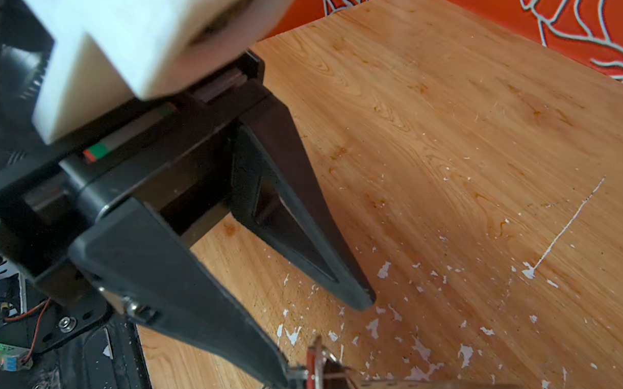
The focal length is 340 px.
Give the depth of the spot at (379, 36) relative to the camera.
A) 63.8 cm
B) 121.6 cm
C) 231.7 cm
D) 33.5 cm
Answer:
A)
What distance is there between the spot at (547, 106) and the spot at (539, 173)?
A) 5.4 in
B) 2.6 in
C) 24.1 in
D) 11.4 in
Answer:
A)
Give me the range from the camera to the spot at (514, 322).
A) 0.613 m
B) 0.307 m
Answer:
B)
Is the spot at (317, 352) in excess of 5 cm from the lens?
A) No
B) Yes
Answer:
B)
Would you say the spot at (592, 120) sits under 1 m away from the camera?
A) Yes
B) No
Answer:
A)
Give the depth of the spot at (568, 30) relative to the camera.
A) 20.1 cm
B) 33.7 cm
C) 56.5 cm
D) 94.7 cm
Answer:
C)
